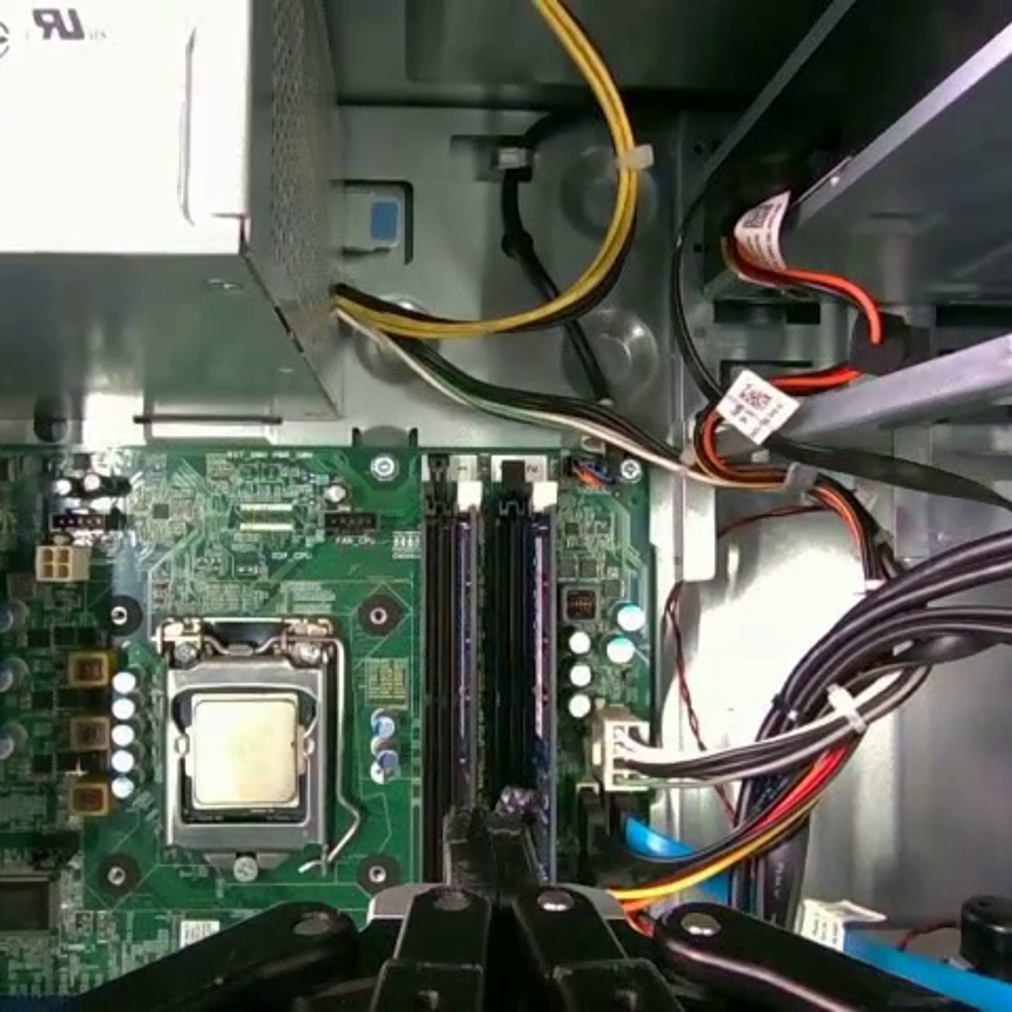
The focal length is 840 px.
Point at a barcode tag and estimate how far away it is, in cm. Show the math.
Position in the image: (755, 405)
Edges: (730, 390), (781, 424)
Span in the image = sqrt((781 - 730)^2 + (424 - 390)^2) = 61 px
Real span: about 1.3 cm
Depth = focal length * real span / span in the image = 840 * 1.3 / 61 = 17.9 cm
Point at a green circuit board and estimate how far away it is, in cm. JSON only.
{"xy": [224, 536], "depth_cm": 24.5}
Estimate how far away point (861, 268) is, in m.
0.226
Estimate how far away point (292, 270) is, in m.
0.148
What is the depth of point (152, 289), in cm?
12.1
